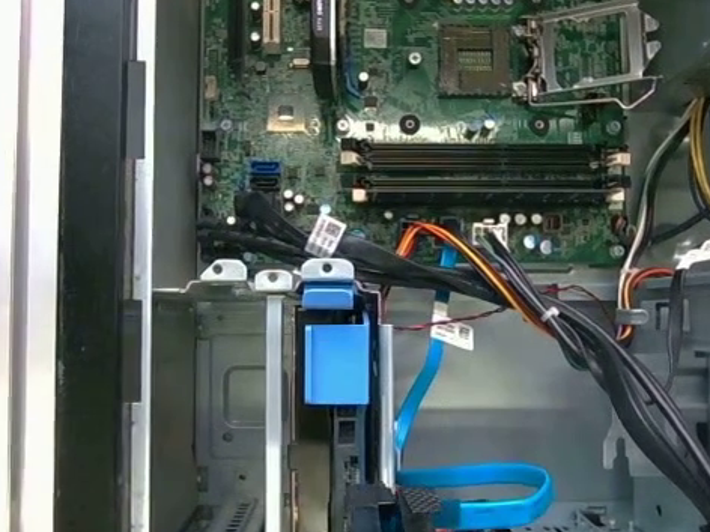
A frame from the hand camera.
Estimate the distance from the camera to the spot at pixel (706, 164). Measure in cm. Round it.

36

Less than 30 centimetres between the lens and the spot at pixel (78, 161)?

yes

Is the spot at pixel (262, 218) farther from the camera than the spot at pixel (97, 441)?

yes

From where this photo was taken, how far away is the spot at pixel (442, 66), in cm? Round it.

35

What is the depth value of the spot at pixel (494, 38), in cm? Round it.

35

